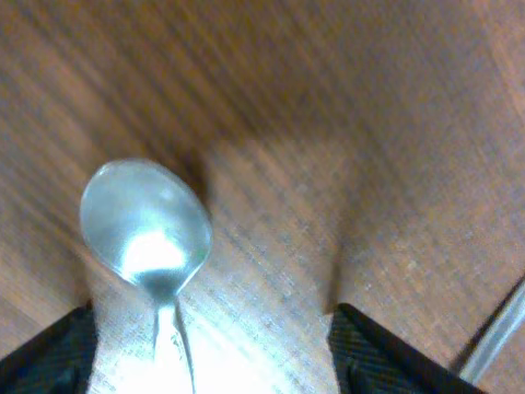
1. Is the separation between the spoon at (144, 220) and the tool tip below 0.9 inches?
nope
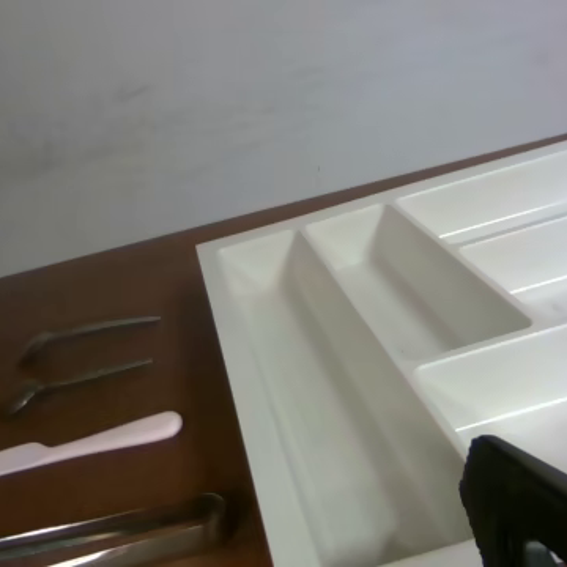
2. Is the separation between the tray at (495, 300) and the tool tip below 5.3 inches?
nope
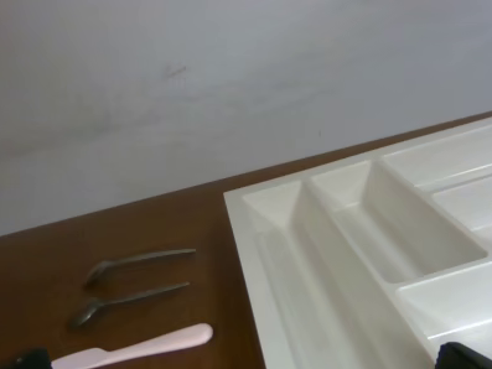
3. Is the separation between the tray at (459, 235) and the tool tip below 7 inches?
nope
